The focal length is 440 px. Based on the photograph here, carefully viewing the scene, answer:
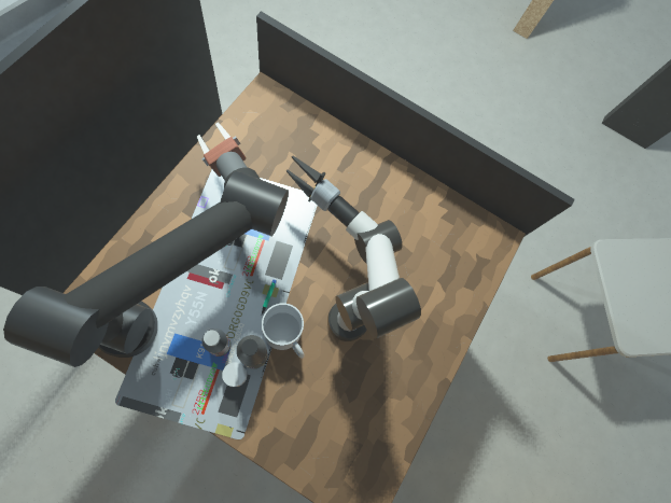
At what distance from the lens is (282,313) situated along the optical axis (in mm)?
1035

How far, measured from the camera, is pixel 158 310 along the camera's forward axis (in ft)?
3.31

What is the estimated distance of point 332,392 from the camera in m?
1.00

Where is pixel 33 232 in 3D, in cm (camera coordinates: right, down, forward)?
(-73.8, -4.7, 109.0)

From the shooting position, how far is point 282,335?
3.345 feet

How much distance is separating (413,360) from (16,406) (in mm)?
1567

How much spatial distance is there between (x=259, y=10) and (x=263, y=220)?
204.5 centimetres

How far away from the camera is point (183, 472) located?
1.69 metres

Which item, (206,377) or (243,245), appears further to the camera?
(243,245)

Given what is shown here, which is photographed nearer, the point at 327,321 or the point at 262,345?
the point at 262,345

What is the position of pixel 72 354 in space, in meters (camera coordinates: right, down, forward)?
(-0.396, 0.156, 0.671)

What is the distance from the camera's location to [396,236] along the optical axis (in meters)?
0.94

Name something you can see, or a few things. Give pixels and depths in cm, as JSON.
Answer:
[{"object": "cylinder", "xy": [234, 374], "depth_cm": 94.8}, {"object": "mug", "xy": [283, 327], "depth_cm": 102.5}, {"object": "bottle", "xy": [252, 351], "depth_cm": 83.0}]

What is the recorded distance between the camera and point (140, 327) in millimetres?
907

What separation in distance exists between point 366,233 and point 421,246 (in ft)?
0.84

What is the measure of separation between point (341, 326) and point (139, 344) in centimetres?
43.6

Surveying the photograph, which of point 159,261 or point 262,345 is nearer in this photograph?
point 159,261

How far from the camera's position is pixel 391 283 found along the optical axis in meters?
0.71
